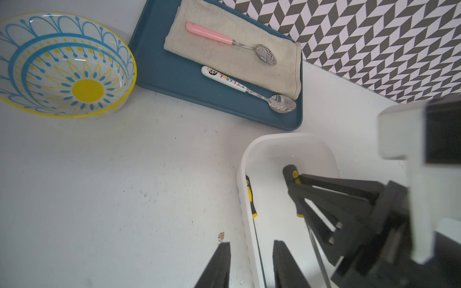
How much approach distance remains between the fingertips and the patterned bowl near 68,64 (inches)? No need to be exact.
Answer:
About 7 inches.
Going 8.2 inches along the direction the fingers point: short of the cloth near 237,62 still?
Answer:
Yes
How far is the blue tray near 159,64 beyond where the jaws currently end, along the gripper axis (inches)? No need to be exact.
Answer:
10 inches more.
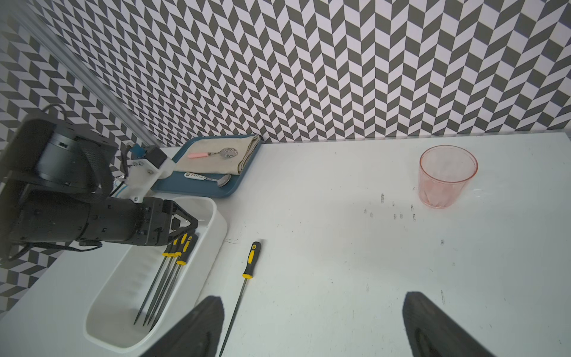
How much approach distance remains between the fingertips and the pink cup near 449,165 (inches)? No need to be exact.
Answer:
About 10 inches.
